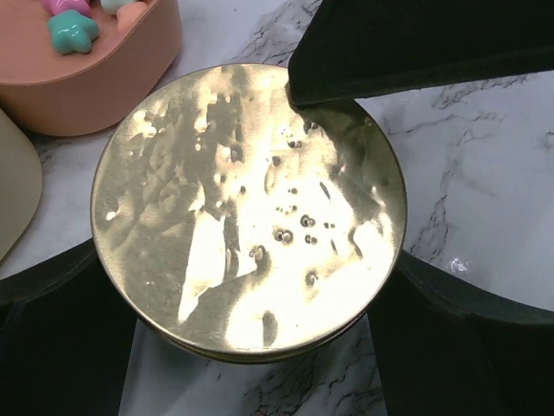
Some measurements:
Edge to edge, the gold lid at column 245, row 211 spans 79 mm.
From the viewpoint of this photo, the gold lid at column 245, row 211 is 94 mm away.
